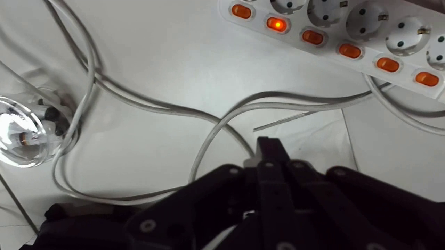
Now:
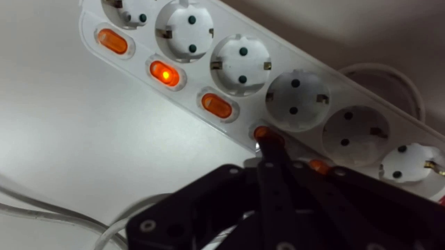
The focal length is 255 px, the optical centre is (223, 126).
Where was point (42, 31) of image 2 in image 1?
out of view
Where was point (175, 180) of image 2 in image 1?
[269, 77]
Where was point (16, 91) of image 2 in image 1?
[156, 22]
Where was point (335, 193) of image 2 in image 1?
on the gripper
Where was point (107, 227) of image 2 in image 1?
[220, 119]
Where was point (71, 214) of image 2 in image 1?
[193, 110]
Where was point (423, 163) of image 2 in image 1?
out of view
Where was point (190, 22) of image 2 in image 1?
out of view
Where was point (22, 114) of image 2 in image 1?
[160, 39]
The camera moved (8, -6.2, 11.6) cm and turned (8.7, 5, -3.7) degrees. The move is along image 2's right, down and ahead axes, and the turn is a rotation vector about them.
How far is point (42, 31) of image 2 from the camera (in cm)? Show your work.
In image 1: out of view, so can't triangulate
Depth ≈ 21.9 cm
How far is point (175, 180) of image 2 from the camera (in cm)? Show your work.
In image 1: (269, 77)
Lens distortion: small
Corrected for the turn = (269, 77) rotated by (-8.7, -5, 3.7) degrees = (247, 119)
Parallax in x = 247 - 175 = 72 px
Pixels from centre = 247 - 223 = 24 px
Depth = (focal length × move right - pixels from centre × move ahead) / parallax = (255 × 8 - 24 × 11.6) / 72 = (2040 - 278.4) / 72 = 1761.6 / 72 = 24.5 cm
